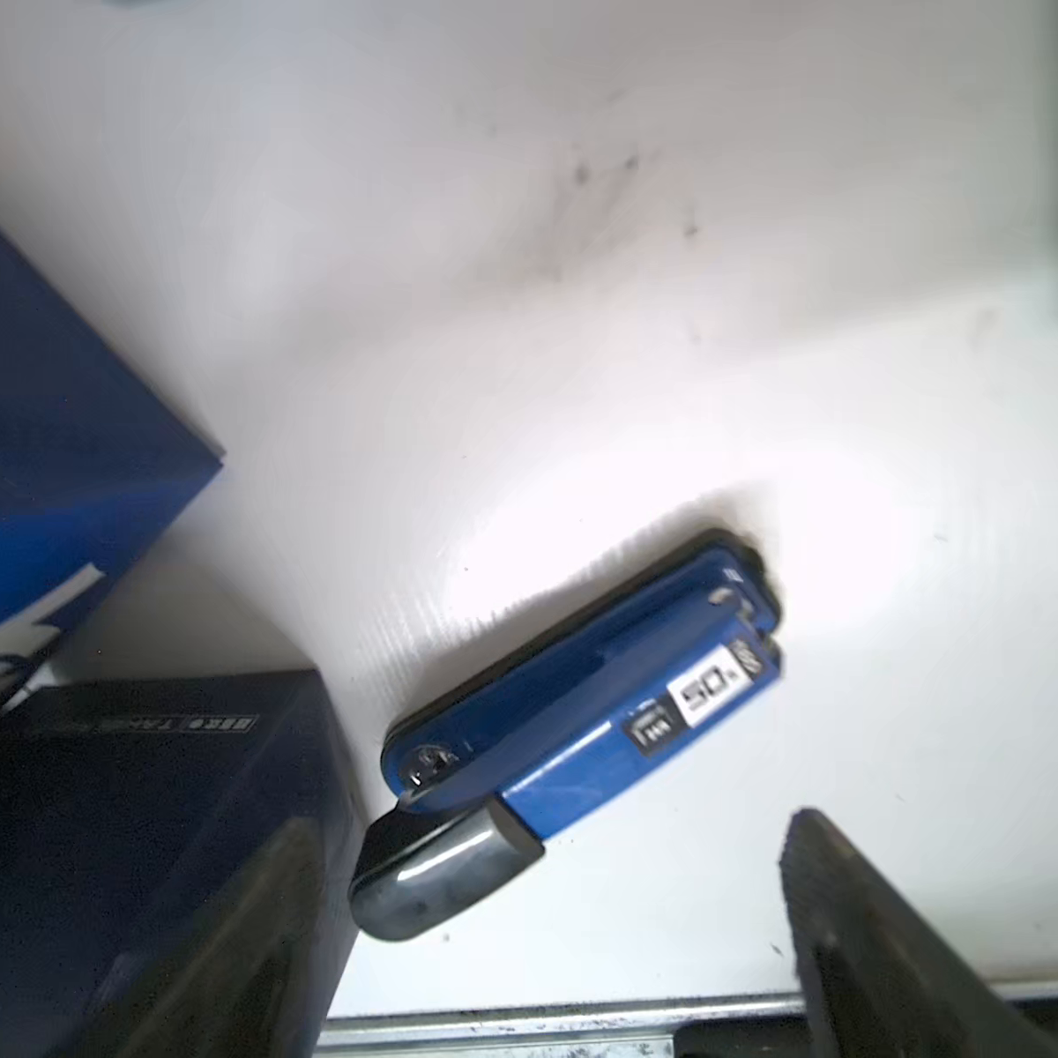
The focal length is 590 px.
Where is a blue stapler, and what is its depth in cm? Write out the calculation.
Pixel: (533, 743)
Edges: (357, 864), (774, 596)
Span in the image = √((774 - 357)² + (864 - 596)²) = 496 px
Real span ≈ 15.0 cm
Distance = focal length × real span / span in the image = 590 × 15.0 / 496 = 17.8 cm
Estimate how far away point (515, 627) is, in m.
0.199
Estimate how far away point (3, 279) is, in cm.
16.1
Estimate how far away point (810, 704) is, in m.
0.199
